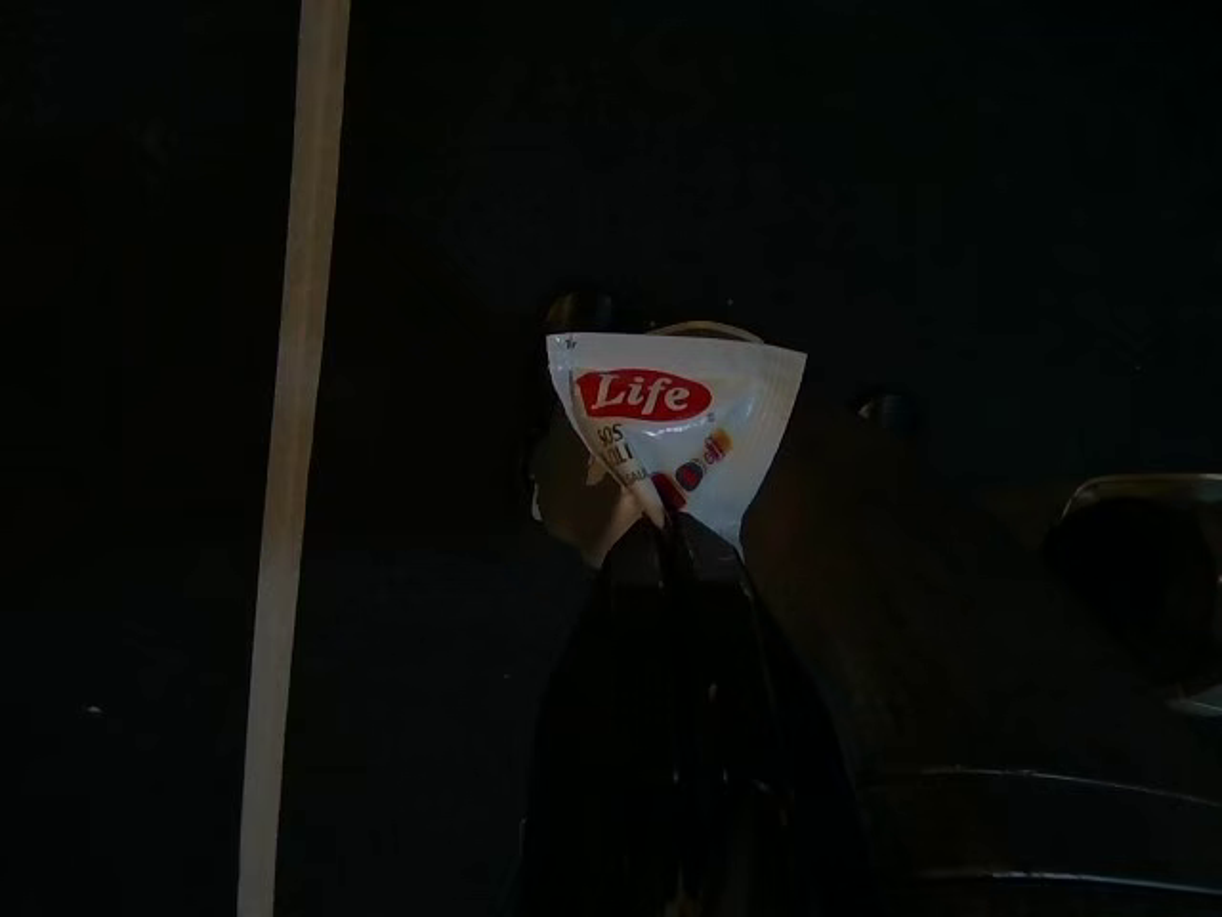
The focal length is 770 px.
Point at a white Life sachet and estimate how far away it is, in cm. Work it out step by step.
Pixel: (671, 432)
Edges: (549, 366), (775, 453)
Size in pixels = √((775 - 549)² + (453 - 366)²) = 242 px
Actual size ≈ 3.9 cm
Distance from the camera = focal length · actual size / size in pixels = 770 · 3.9 / 242 = 12.4 cm
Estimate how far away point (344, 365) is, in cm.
54.9
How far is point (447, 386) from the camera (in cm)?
56.9
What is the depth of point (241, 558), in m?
0.56
